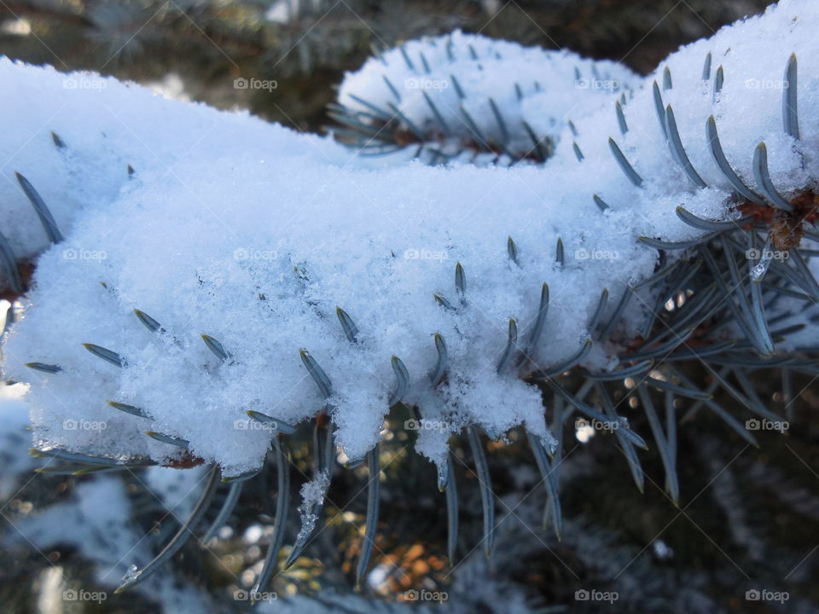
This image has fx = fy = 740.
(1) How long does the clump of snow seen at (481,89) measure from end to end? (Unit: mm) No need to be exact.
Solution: 70 millimetres
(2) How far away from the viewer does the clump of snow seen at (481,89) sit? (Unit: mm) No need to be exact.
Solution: 171 millimetres
